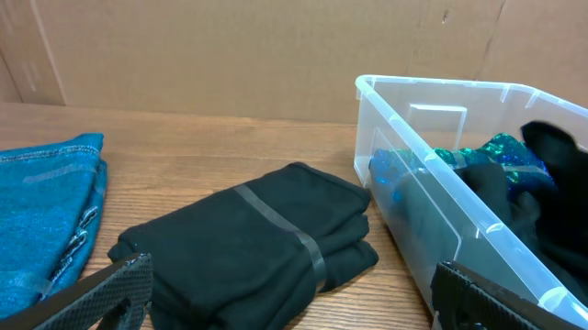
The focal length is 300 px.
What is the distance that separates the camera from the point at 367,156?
15.66 inches

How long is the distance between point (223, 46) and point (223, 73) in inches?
1.98

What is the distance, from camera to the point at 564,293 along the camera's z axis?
13.6 centimetres

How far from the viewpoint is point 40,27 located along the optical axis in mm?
525

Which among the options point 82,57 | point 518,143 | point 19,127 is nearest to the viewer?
point 518,143

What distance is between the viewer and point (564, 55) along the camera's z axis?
1.866 feet

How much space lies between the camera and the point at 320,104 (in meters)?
0.60

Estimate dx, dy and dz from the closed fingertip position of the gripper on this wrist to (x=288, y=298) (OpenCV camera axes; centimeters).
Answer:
(-0.4, 7.0, 13.8)

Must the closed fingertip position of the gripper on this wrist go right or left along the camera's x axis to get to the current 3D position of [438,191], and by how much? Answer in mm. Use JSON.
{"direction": "right", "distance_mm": 114}

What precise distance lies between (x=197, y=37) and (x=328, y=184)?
37.5 cm

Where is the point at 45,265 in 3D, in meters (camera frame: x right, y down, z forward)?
(-0.198, 0.079, 0.234)

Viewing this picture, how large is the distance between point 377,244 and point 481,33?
18.40 inches

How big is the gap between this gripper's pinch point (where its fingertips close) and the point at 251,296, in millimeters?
141

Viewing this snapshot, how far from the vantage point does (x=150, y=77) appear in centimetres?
57.2

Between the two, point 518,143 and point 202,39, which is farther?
point 202,39

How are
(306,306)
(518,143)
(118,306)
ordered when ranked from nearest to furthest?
(118,306) < (306,306) < (518,143)

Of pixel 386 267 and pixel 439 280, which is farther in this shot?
pixel 386 267

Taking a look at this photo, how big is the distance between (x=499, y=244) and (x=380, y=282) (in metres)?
0.15

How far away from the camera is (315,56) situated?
0.56 meters

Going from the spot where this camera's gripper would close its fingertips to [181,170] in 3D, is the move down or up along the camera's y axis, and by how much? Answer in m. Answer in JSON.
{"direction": "up", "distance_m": 0.026}

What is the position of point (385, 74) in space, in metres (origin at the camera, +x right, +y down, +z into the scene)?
(0.175, -0.177, 0.576)

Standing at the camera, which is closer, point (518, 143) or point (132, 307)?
point (132, 307)

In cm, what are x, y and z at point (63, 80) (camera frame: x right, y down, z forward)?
(-45.0, -16.7, 57.4)

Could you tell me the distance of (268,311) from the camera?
0.22 metres

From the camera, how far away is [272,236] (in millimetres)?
275

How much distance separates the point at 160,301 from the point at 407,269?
23.4 centimetres

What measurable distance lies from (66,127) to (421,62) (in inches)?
25.99
